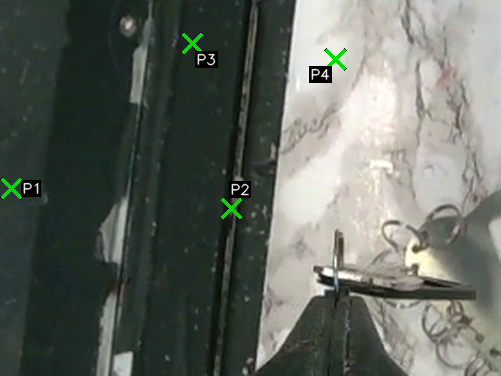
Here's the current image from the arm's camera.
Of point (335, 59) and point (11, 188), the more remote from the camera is point (11, 188).
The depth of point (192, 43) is 433mm.
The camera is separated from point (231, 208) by 407mm.
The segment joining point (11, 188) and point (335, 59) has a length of 222mm.
